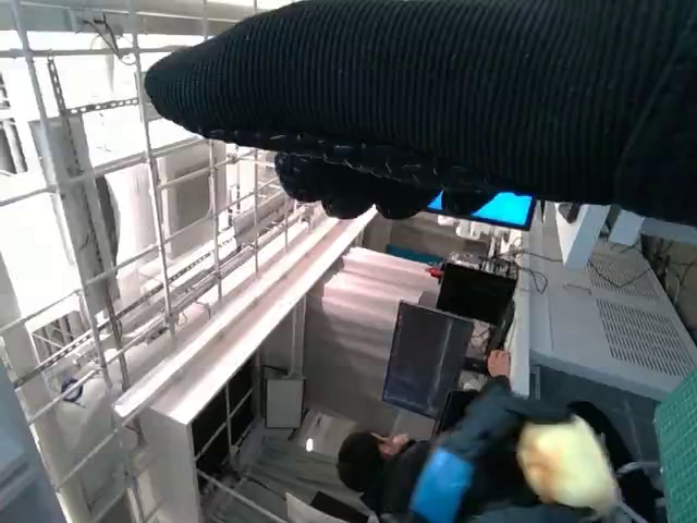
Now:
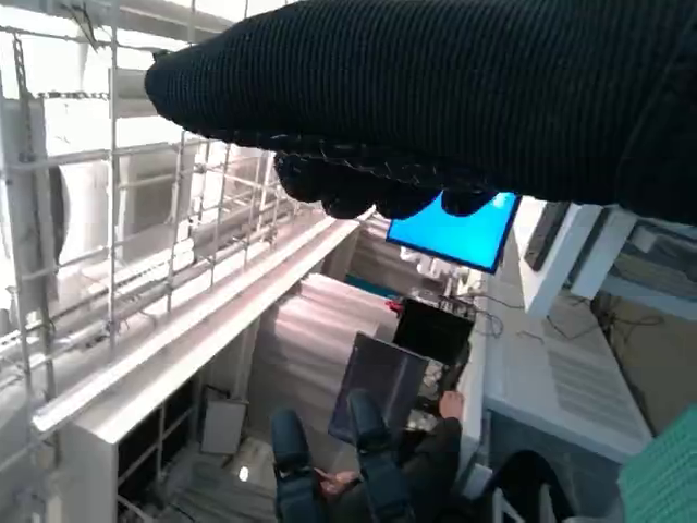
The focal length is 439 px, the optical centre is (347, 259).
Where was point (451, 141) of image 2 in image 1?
on the gripper
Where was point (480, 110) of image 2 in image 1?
on the gripper
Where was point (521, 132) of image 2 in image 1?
on the gripper
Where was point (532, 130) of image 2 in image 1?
on the gripper
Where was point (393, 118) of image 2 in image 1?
on the gripper
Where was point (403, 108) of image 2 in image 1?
on the gripper
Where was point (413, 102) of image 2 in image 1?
on the gripper
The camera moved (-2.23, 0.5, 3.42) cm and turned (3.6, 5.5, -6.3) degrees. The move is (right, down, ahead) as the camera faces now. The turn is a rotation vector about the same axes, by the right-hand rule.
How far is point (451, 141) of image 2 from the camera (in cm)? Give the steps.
Match in image 1: it moves with the camera, so can't triangulate
Depth ≈ 6.2 cm
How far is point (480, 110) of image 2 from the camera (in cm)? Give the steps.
Match in image 1: it moves with the camera, so can't triangulate
Depth ≈ 5.9 cm
